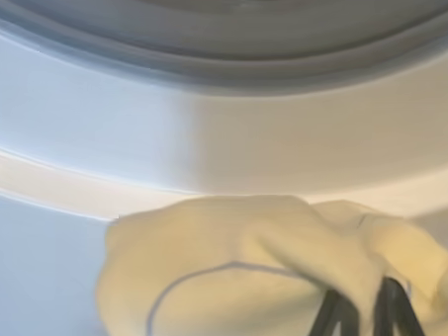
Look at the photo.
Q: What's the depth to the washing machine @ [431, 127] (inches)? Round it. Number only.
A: 8
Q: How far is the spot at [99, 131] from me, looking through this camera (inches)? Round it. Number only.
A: 10
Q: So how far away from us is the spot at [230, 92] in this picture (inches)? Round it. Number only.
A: 9
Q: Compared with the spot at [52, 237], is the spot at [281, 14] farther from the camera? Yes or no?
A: no
